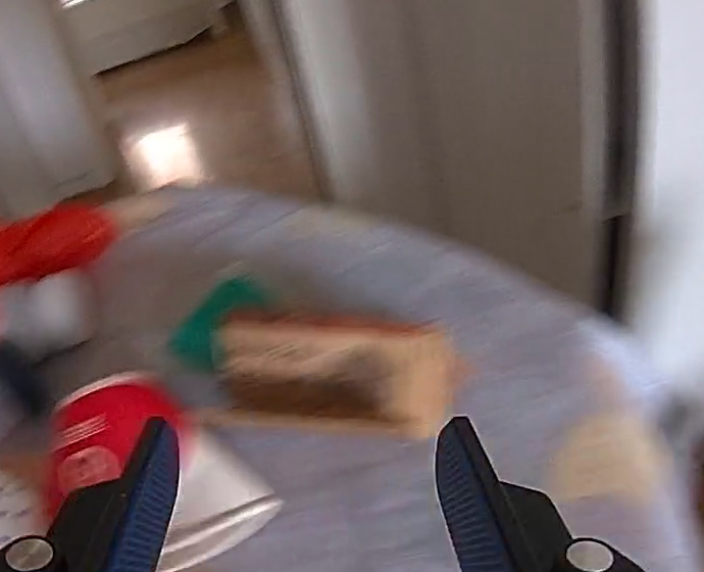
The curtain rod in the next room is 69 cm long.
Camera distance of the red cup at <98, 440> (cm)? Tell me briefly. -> It's about 22.3 cm away.
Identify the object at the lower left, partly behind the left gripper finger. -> It is a red and white cup lying on its side.
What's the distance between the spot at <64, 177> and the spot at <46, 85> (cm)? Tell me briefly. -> I get 38.5 cm.
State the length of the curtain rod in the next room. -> The curtain rod is 69 cm long.
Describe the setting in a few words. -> Indoors, at a rounded table.
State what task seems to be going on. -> The gripper seems to be moving in to pick up one of the items on the table.
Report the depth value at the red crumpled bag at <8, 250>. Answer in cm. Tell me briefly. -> Estimated at 32.1 cm.
